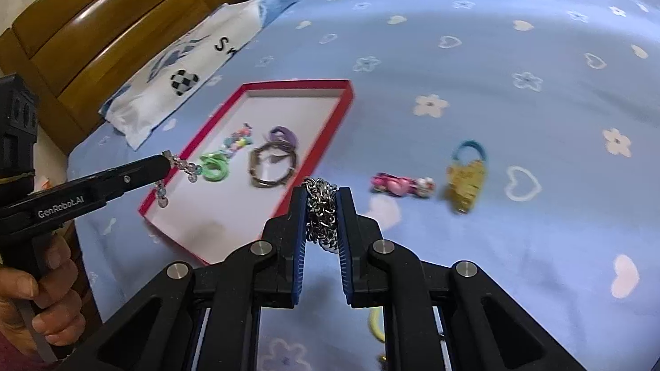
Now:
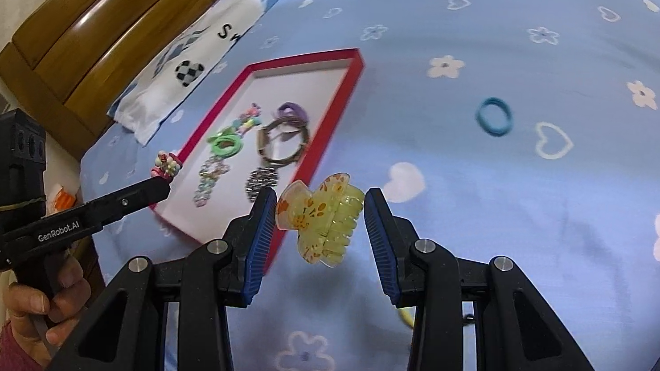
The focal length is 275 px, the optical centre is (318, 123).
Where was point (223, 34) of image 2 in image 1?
[220, 47]
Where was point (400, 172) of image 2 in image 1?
[380, 204]
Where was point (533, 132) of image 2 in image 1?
[505, 175]
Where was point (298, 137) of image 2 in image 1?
[287, 161]
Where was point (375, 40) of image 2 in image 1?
[367, 73]
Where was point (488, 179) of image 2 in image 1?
[459, 215]
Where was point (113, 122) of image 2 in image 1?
[104, 121]
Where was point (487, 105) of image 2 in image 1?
[465, 147]
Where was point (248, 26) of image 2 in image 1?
[244, 41]
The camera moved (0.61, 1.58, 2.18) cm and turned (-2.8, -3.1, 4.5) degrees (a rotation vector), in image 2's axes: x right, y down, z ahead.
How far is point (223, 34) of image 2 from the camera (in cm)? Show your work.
Same point in image 1: (220, 47)
Lens distortion: too large to triangulate
Depth ≈ 67.5 cm
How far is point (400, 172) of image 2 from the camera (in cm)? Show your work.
Same point in image 1: (380, 204)
Lens distortion: small
Without the rotation = (380, 204) rotated by (2.8, 3.1, -4.5) degrees = (401, 185)
Parallax in y = 185 - 172 = 13 px
Pixels from centre = 185 - 123 = 62 px
Depth = (focal length × move down - pixels from centre × move ahead) / parallax = (275 × 1.58 - 62 × 2.18) / 13 = (434.5 - 135.16) / 13 = 299.34 / 13 = 23.0 cm
